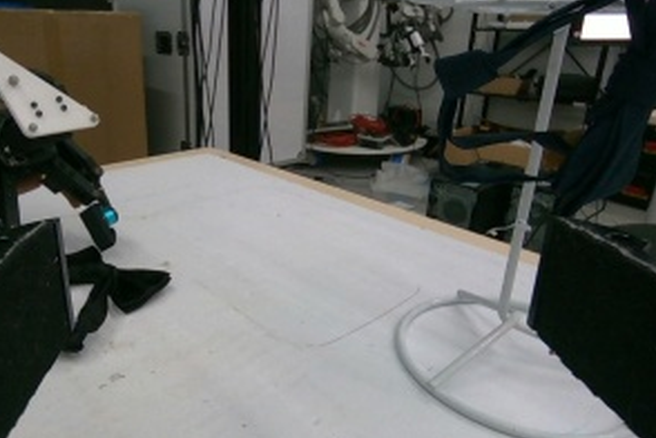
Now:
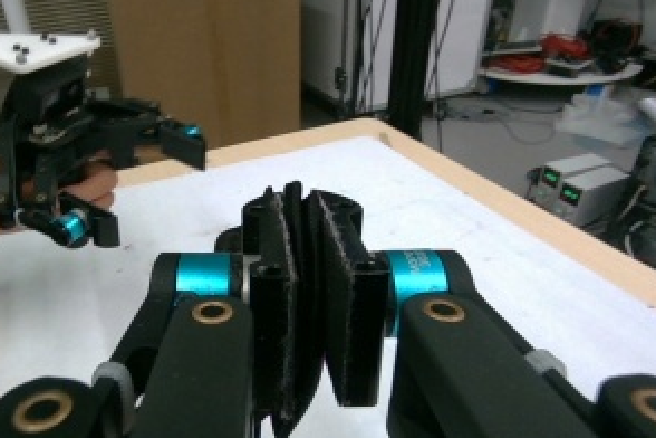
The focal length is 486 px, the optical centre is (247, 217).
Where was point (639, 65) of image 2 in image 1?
[424, 139]
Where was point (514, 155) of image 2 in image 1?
hidden
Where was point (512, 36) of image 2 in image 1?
[329, 117]
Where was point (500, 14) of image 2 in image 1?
[318, 100]
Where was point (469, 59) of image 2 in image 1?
[297, 135]
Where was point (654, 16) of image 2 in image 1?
[428, 104]
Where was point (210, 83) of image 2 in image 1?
hidden
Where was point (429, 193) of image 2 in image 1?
[261, 182]
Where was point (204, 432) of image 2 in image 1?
on the gripper
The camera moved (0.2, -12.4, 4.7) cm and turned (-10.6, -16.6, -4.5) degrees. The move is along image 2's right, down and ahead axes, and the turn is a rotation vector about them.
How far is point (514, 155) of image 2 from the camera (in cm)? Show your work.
Match in image 1: hidden, so can't triangulate
Estimated depth ~ 207.6 cm
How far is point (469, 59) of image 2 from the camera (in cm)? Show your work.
Match in image 1: (297, 135)
Lens distortion: small
Without the rotation = (297, 135) rotated by (10.6, 16.6, 4.5) degrees = (467, 38)
Parallax in y = 38 - 59 = -21 px
Pixels from centre = 38 - 217 = -179 px
Depth = (focal length * move down - pixels from centre * move ahead) / parallax = (486 * (-12.4) - (-179) * 4.7) / (-21) = (-6026.4 - (-841.3)) / (-21) = -5185.1 / (-21) = 246.9 cm
